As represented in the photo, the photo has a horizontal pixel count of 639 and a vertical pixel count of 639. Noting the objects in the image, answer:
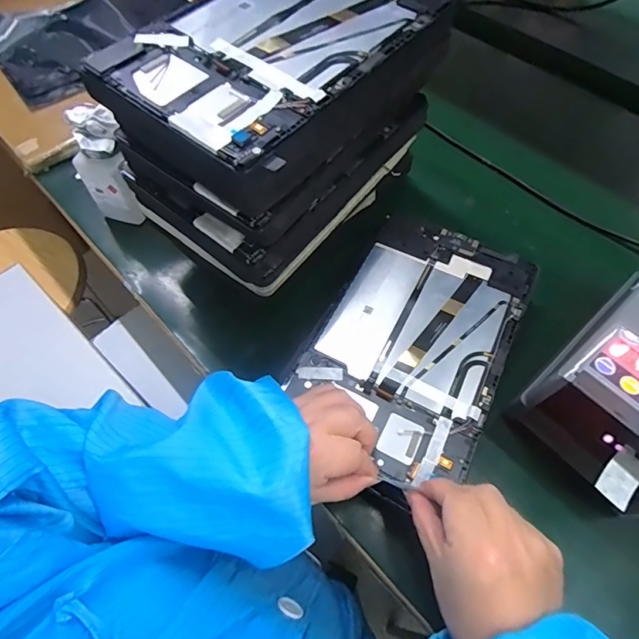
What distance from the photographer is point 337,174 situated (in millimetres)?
341

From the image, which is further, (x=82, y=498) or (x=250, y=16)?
(x=250, y=16)

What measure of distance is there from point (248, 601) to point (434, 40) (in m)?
0.43

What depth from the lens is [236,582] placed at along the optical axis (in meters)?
0.30

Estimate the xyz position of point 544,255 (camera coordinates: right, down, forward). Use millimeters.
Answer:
(254, -72, 481)

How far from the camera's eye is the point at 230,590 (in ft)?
0.93

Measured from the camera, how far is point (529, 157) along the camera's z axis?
0.65 meters

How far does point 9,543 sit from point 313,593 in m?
0.23

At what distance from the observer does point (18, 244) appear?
2.702ft

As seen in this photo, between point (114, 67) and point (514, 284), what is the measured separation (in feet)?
1.16

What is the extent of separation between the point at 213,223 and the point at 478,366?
239 mm

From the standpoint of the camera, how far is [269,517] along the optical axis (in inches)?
9.74

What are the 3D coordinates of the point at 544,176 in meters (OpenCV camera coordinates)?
(0.331, -0.210, 0.628)

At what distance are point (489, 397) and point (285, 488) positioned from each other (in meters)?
0.18

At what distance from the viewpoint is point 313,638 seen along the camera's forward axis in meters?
0.29

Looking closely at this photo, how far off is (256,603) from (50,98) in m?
0.66

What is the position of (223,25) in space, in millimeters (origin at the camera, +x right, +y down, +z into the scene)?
(-68, -208, 303)

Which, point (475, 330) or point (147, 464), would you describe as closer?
point (147, 464)

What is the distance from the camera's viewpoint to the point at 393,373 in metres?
0.34

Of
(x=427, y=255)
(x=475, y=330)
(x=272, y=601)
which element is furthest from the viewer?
(x=427, y=255)

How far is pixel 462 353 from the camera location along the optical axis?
354mm

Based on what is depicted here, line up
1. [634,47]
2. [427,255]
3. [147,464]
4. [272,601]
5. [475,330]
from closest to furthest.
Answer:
[147,464], [272,601], [475,330], [427,255], [634,47]

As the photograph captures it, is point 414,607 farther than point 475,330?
No
